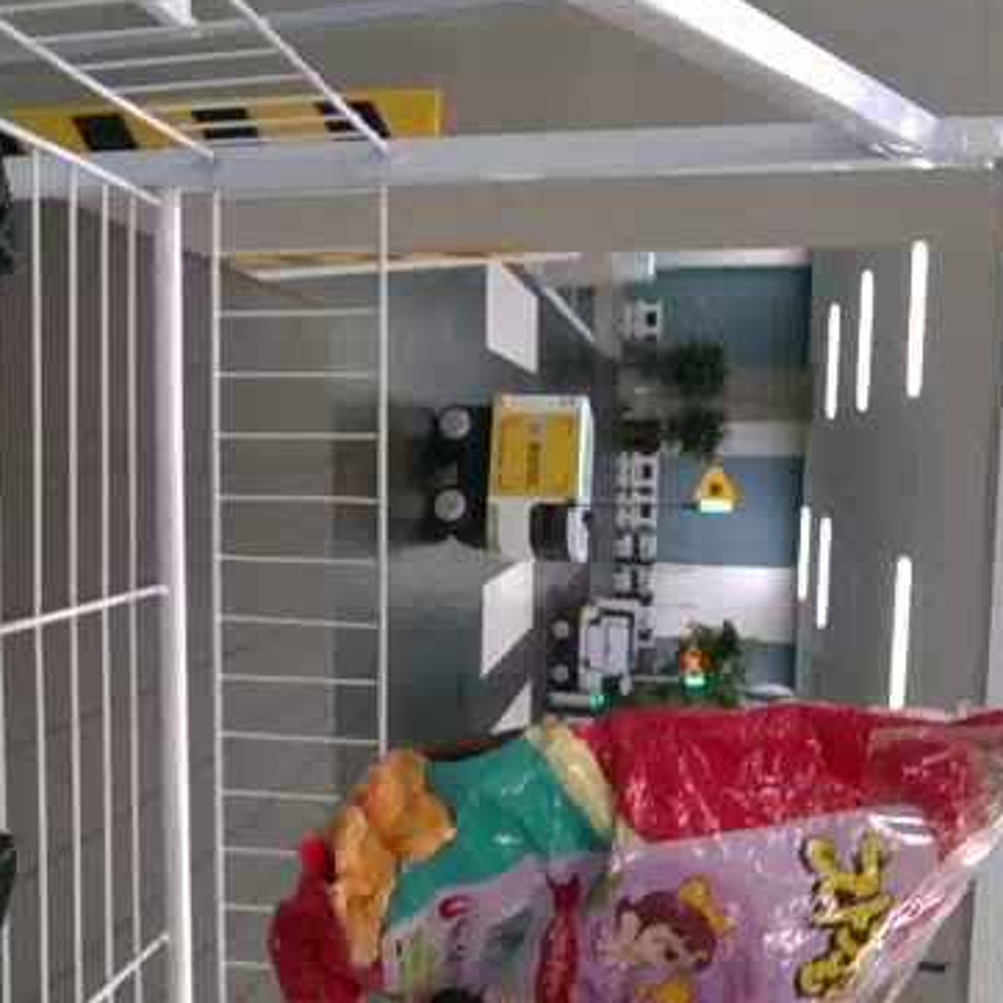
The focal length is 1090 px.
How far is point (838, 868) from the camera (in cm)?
30.4
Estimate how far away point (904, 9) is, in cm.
131.4
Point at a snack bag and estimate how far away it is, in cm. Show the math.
Pixel: (674, 893)
Edge pixels: (273, 930), (967, 880)
Apparent size = √((967 - 273)² + (930 - 880)²) = 696 px
Actual size ≈ 20.5 cm
Distance = focal length · actual size / apparent size = 1090 · 20.5 / 696 = 32.1 cm
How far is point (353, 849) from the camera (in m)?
0.287
